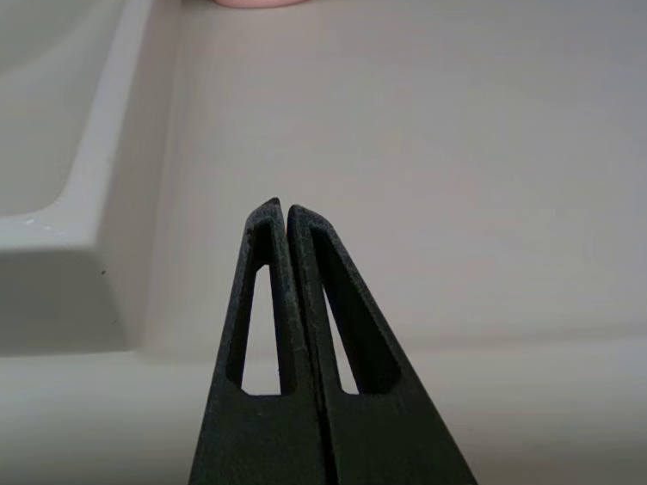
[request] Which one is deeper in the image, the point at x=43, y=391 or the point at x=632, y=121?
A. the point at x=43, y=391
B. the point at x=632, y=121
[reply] B.
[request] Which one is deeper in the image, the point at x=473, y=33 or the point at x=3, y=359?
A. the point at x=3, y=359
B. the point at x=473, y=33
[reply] B.
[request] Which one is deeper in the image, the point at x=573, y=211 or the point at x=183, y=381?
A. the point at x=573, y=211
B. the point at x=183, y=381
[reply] A.
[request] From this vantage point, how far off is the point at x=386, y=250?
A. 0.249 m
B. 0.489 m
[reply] A.
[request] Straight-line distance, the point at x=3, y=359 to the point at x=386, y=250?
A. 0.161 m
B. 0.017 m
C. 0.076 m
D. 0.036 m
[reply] A.
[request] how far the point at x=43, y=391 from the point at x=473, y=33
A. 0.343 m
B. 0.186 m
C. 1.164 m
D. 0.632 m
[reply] A.
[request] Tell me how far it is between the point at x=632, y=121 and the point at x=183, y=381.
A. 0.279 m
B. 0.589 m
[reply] A.
